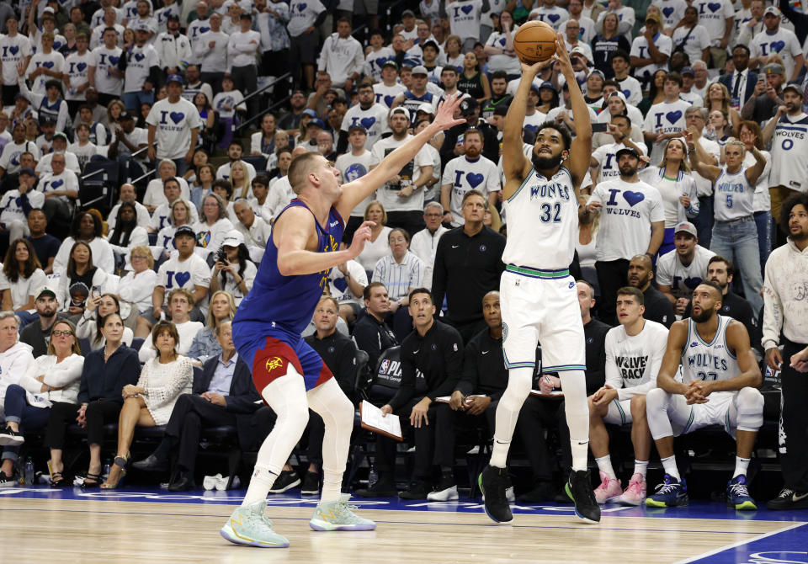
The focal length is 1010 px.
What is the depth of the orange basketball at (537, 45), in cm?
607.4
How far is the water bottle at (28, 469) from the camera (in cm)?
1035.2
